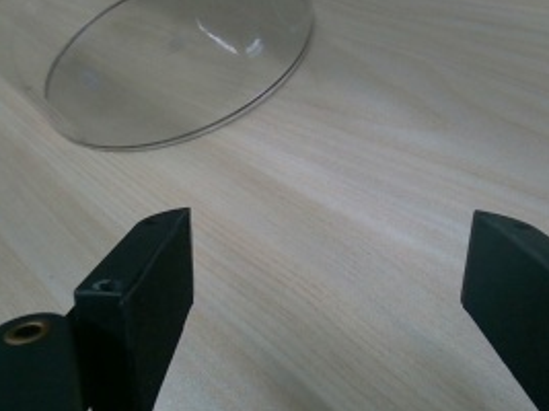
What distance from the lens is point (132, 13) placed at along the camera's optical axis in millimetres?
259

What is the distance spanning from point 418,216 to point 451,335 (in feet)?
0.128

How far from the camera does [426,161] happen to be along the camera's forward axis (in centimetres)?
15.4

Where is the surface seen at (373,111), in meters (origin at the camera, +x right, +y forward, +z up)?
(0.038, 0.173, 0.036)

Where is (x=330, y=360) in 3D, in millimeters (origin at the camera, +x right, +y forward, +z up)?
(15, 123, -43)

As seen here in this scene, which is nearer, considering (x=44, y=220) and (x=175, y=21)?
(x=44, y=220)

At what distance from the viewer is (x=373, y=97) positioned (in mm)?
177

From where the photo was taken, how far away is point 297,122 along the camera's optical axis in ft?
0.586

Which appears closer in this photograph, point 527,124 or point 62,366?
point 62,366

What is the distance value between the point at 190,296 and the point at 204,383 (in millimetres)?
43

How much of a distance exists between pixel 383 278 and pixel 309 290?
23mm

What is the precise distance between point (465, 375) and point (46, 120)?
209mm

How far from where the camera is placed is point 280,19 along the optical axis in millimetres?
222

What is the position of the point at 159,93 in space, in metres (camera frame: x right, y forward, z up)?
(-0.053, 0.209, 0.052)

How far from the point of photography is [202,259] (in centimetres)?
15.1

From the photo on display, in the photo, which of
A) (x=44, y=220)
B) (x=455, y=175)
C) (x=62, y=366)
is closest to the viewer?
(x=62, y=366)

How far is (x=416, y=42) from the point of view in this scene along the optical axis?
19.0 centimetres

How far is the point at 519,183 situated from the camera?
0.141m

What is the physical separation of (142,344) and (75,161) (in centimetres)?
14.8

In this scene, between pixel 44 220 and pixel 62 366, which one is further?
pixel 44 220

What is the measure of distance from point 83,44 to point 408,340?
23.1cm

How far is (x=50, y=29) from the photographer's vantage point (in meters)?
0.269

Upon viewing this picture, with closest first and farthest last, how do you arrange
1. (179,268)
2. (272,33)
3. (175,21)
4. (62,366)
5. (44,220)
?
1. (62,366)
2. (179,268)
3. (44,220)
4. (272,33)
5. (175,21)
